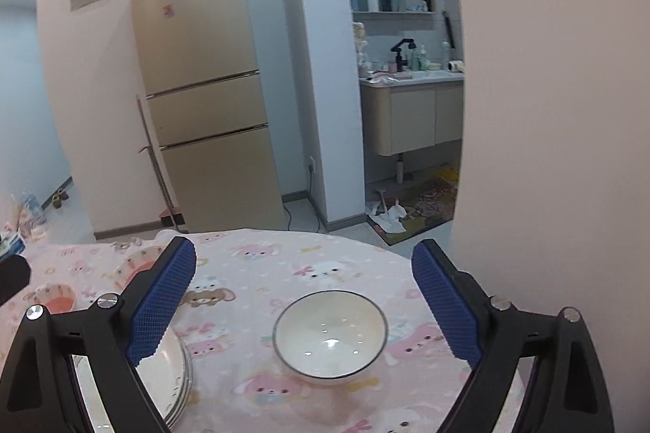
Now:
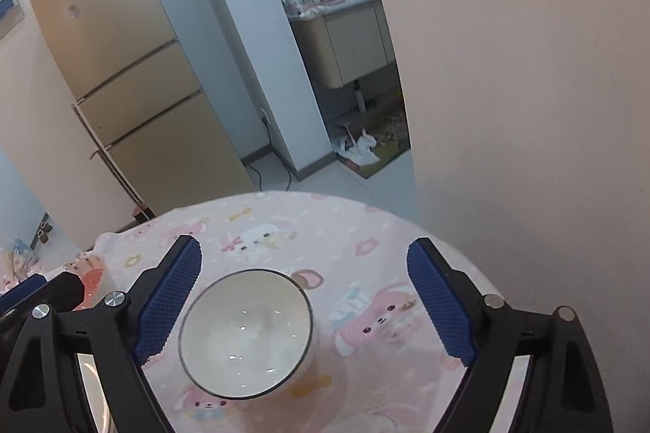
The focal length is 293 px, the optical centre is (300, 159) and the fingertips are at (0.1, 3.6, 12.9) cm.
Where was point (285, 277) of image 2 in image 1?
[367, 299]
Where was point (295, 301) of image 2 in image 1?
[373, 316]
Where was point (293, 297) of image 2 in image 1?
[372, 313]
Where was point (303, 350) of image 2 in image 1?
[377, 353]
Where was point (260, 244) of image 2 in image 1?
[329, 276]
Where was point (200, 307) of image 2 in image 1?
[293, 311]
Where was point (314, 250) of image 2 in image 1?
[374, 289]
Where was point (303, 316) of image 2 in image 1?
[380, 326]
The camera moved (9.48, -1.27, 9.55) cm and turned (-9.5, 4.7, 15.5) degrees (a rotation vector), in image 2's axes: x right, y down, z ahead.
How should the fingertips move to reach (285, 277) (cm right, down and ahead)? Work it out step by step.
In image 1: (367, 299)
Lens distortion: too large to triangulate
Depth ≈ 22.7 cm
Right of the camera ≈ -1.3 cm
Down from the camera ≈ 9.7 cm
From the fingertips = (right, down, depth) - fingertips = (-1.3, 9.7, 22.7) - (0.1, 3.6, 12.9) = (-1.4, 6.1, 9.8) cm
Would closing now pinch that exact spot? no
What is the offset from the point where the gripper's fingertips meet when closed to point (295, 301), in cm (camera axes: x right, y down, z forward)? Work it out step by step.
In image 1: (373, 316)
Lens distortion: too large to triangulate
Depth ≈ 20.8 cm
Right of the camera ≈ -0.4 cm
Down from the camera ≈ 11.0 cm
From the fingertips = (right, down, depth) - fingertips = (-0.4, 11.0, 20.8) - (0.1, 3.6, 12.9) = (-0.5, 7.4, 7.9) cm
Would closing now pinch that exact spot? no
